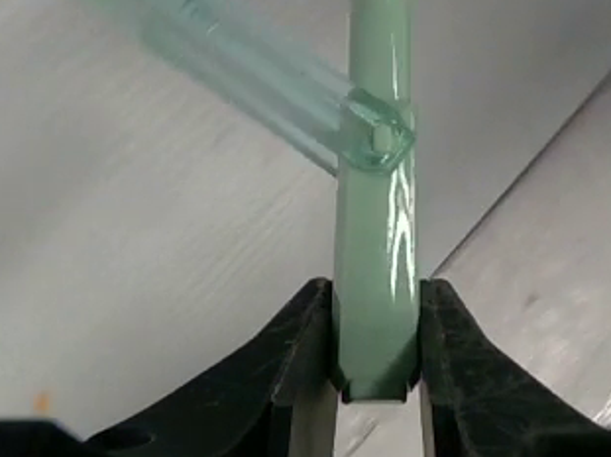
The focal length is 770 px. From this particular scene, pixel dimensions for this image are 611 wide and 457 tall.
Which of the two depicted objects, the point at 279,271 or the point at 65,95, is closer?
the point at 65,95

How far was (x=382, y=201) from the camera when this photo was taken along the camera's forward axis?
0.392 ft

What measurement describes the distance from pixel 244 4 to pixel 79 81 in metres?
0.06

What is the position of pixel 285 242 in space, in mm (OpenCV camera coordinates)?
(-6, 5, 270)

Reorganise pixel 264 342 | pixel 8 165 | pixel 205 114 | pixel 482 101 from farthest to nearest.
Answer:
pixel 482 101, pixel 205 114, pixel 8 165, pixel 264 342

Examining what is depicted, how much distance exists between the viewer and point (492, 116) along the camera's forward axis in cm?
29.8

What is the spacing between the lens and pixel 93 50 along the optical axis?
0.784 ft

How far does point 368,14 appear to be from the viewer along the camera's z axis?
0.13 m

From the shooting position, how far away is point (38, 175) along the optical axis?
0.779 ft

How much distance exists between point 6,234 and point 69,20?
6.5cm

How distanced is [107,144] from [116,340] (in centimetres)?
6.2

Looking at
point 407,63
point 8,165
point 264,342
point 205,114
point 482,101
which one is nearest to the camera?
point 264,342

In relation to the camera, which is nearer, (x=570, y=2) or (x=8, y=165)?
(x=8, y=165)

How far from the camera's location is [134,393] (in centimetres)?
25.6

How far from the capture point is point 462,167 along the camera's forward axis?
0.968ft

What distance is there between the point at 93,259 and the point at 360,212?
0.15m

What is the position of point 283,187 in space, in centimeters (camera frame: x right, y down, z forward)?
(-0.7, -1.4, 26.8)

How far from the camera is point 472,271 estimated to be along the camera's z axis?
302 mm

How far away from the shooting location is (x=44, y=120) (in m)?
0.24

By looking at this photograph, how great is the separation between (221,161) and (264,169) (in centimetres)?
1.5

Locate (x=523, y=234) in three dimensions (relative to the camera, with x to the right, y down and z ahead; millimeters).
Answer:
(90, 2, 310)

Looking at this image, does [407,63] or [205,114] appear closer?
[407,63]

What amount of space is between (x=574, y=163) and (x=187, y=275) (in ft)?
0.56
